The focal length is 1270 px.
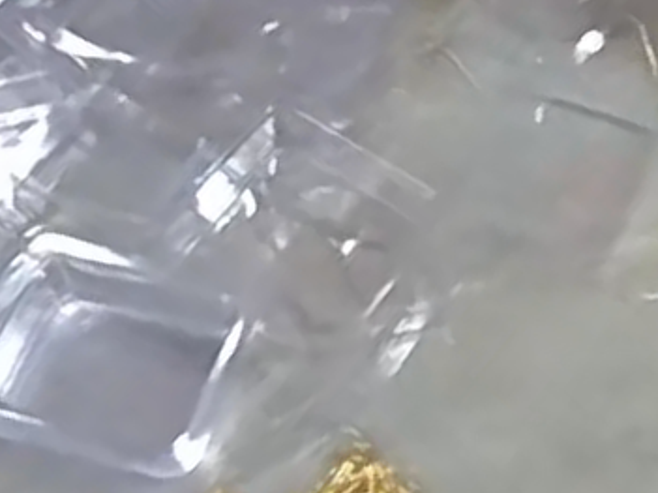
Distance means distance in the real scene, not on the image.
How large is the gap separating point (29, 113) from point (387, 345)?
17.5 cm

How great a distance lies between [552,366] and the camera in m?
0.443

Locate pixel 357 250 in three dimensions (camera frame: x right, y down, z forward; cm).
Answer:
(1.1, 0.1, 47.5)

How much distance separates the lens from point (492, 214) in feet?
1.570

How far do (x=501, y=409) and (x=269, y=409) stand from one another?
8.0 cm

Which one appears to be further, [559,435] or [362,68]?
[362,68]

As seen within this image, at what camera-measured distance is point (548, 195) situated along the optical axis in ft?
1.588

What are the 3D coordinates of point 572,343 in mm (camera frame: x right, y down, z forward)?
(86, 34, 447)

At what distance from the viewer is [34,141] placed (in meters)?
0.511

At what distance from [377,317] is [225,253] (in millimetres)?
65

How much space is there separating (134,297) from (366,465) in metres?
0.107

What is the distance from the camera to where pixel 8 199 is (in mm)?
510

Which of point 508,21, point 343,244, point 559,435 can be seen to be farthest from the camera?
point 508,21

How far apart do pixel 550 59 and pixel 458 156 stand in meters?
0.065

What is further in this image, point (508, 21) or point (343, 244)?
point (508, 21)

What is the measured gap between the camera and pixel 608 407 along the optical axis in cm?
43.2

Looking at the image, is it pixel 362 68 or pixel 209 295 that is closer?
pixel 209 295

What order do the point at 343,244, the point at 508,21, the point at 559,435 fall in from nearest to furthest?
the point at 559,435 < the point at 343,244 < the point at 508,21

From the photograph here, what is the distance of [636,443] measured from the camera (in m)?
0.423

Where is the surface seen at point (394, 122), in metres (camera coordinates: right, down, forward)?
(0.027, -0.050, 0.510)

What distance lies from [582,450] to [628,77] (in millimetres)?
169

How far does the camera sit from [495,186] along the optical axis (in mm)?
487

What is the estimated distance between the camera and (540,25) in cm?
53.2
